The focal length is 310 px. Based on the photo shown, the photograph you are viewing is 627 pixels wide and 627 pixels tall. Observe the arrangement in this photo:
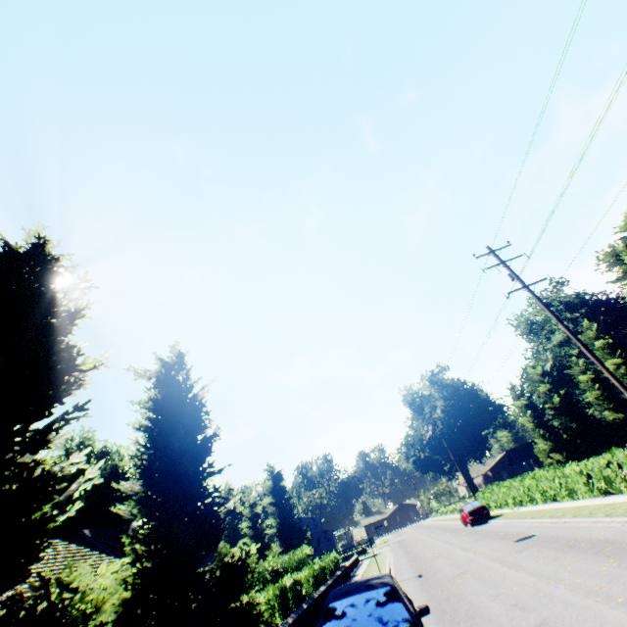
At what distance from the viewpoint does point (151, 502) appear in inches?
365

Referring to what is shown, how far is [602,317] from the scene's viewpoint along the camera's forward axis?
5312 cm

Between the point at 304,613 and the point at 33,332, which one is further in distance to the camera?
the point at 304,613

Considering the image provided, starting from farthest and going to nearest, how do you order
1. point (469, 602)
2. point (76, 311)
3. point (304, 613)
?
point (304, 613) > point (469, 602) > point (76, 311)

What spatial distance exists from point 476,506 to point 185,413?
27.9 meters

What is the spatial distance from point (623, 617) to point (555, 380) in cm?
4664

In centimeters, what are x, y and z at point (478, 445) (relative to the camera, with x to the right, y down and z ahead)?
(2894, 2310, 5497)

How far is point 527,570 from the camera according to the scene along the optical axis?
9.68 metres

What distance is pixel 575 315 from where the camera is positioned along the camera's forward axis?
174 feet

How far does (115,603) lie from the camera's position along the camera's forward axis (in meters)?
8.33

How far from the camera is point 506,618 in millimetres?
6965

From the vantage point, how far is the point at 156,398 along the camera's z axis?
11.2 metres

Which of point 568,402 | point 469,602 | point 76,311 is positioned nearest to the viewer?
point 76,311

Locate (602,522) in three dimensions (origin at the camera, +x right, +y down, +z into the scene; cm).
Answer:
(1101, 795, 1192)

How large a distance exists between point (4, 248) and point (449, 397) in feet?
205

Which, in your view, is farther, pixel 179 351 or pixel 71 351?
pixel 179 351

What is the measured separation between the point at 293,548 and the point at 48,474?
5019 cm

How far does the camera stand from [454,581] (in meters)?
11.8

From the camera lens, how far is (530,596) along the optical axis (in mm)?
7672

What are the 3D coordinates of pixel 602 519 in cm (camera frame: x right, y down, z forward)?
(1110, 793, 1206)

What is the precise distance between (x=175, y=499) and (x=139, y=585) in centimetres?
214

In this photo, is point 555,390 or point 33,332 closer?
point 33,332

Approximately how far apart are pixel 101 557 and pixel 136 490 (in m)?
3.12
